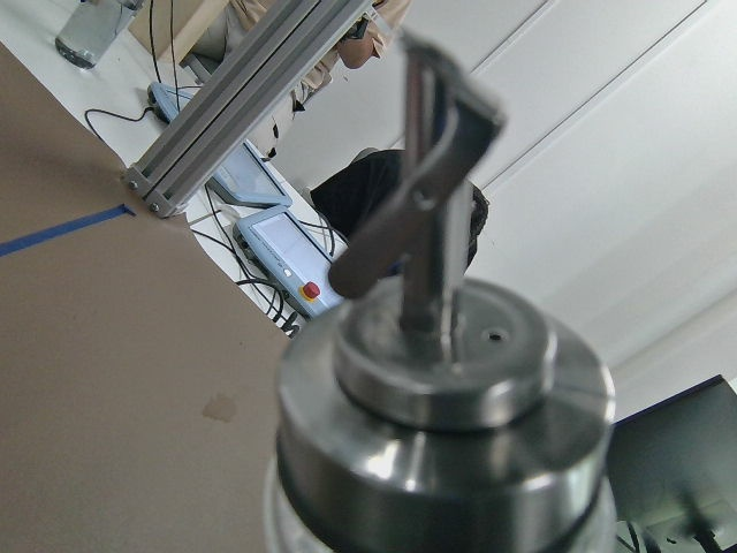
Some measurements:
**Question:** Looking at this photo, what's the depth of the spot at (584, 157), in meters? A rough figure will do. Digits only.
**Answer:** 2.31

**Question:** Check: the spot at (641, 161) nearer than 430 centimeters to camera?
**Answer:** yep

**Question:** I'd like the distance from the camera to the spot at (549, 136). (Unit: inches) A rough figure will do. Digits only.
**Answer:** 91

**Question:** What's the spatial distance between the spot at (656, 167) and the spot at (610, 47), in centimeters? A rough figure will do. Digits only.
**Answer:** 54

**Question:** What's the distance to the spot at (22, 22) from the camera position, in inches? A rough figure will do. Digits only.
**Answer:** 33

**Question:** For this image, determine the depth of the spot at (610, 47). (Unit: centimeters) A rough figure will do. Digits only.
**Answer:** 218

